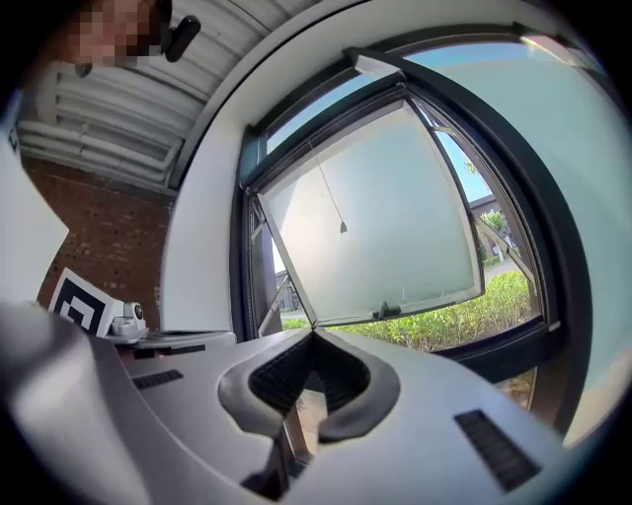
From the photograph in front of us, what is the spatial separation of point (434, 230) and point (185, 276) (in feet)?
2.961

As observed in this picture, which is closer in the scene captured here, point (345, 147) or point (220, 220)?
point (345, 147)

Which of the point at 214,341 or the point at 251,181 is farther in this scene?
the point at 251,181

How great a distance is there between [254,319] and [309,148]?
71.5cm

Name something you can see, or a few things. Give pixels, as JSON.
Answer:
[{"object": "cord", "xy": [343, 228]}]

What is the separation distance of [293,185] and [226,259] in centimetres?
45.8

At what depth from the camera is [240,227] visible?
0.641 m

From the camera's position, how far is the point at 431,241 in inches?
18.65

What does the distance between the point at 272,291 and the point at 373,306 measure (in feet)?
1.567

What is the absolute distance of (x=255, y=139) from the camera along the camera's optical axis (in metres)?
0.938

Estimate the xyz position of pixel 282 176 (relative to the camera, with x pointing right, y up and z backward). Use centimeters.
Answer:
(-15.7, 37.6, -66.4)

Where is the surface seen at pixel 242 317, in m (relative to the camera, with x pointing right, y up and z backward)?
(-0.281, -0.243, -0.517)

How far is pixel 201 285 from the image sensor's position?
46.4 centimetres

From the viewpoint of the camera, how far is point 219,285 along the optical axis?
20.73 inches

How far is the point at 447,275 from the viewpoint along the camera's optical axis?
0.464m

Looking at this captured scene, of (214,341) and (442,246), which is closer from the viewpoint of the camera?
(214,341)

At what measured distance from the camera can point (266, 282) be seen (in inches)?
26.49

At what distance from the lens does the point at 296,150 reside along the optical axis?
1.781 ft
